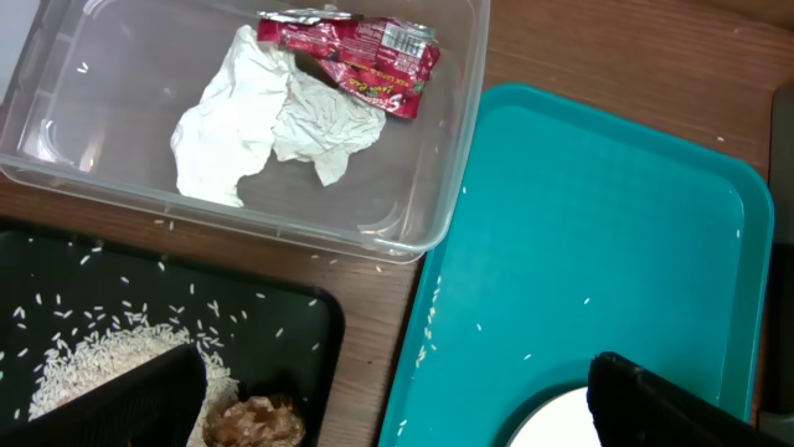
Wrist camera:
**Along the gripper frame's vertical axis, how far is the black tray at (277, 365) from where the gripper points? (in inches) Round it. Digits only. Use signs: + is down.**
6

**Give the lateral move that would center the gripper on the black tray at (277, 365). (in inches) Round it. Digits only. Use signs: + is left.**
4

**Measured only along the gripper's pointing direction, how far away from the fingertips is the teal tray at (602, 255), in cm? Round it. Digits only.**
23

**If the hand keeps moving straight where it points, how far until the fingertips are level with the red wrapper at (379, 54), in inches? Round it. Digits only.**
11

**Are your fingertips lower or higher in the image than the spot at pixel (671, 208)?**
lower

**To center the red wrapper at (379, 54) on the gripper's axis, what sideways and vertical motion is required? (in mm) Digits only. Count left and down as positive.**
(15, -53)

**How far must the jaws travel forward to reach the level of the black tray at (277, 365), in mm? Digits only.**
154

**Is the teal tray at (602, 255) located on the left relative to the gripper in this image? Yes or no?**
no

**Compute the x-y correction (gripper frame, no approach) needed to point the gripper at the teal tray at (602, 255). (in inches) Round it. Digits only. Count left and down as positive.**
(-7, 4)

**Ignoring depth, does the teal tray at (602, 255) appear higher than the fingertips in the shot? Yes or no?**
yes

